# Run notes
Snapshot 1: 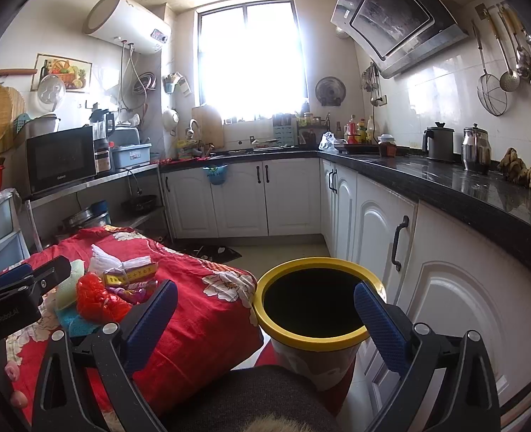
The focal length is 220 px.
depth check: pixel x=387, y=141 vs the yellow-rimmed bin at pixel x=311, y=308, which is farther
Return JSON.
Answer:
{"value": "pixel x=387, y=141"}
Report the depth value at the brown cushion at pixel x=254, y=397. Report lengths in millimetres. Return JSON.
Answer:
{"value_mm": 213}
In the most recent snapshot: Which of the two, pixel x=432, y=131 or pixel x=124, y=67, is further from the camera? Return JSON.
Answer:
{"value": "pixel x=124, y=67"}
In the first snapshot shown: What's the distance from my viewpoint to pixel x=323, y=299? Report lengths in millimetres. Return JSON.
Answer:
{"value_mm": 518}
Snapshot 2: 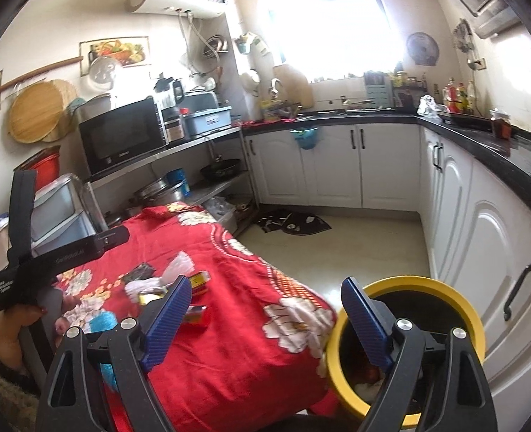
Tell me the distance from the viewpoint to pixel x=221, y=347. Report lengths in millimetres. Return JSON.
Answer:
{"value_mm": 234}
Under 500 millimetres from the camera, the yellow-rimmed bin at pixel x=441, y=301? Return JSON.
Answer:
{"value": true}
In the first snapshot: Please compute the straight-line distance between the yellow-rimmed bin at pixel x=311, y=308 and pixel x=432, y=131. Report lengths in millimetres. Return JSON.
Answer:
{"value_mm": 852}
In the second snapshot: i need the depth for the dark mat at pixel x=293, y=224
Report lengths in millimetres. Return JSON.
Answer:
{"value_mm": 1586}
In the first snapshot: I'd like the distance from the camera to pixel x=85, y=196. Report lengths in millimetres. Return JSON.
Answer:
{"value_mm": 1155}
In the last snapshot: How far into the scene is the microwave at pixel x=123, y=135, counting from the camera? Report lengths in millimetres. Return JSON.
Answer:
{"value_mm": 773}
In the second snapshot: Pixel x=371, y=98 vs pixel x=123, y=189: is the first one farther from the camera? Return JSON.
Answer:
{"value": true}
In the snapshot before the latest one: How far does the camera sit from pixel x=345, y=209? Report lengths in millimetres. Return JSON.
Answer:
{"value_mm": 898}
